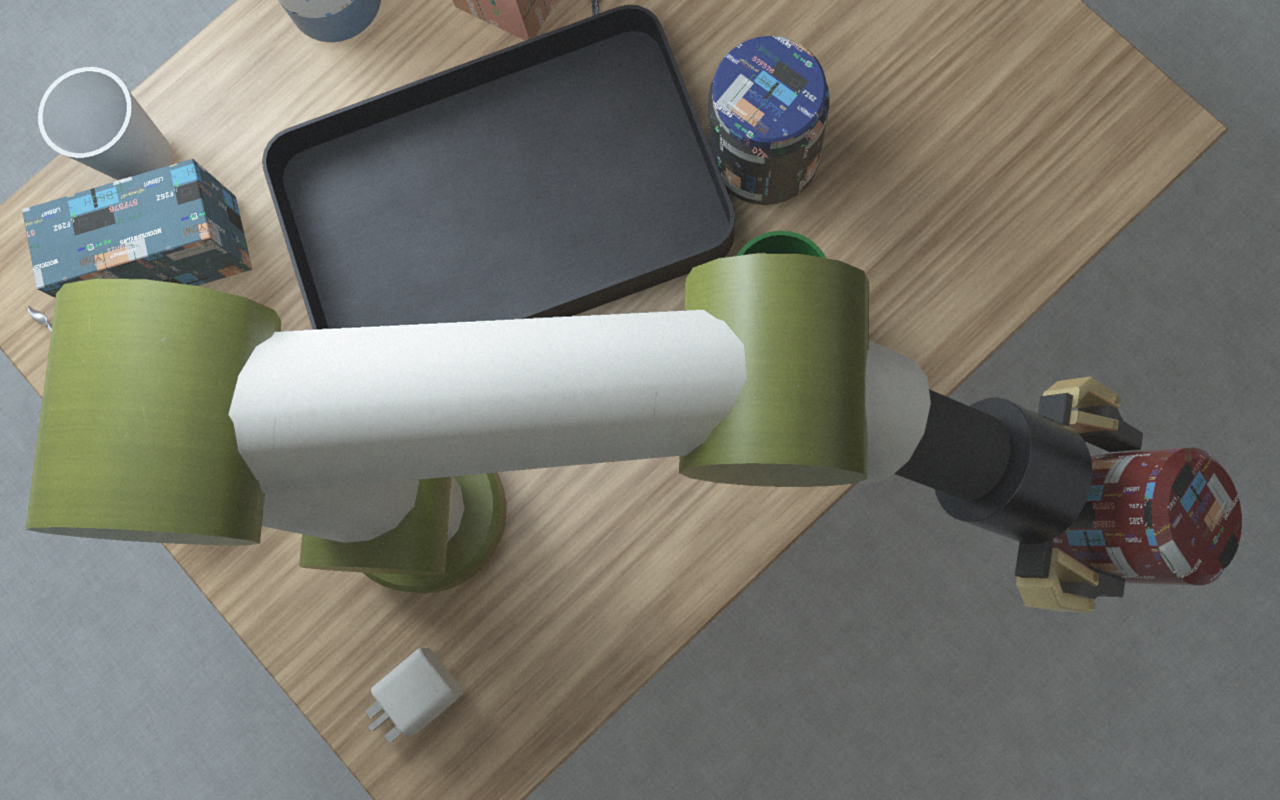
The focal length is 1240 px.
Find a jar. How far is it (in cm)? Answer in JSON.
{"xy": [768, 119], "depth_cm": 81.4}
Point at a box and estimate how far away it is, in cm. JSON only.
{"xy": [140, 231], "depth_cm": 87.6}
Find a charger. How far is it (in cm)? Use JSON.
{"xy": [413, 694], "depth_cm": 84.5}
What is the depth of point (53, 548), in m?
1.564
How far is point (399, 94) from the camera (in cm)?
93.1
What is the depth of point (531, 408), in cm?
53.2
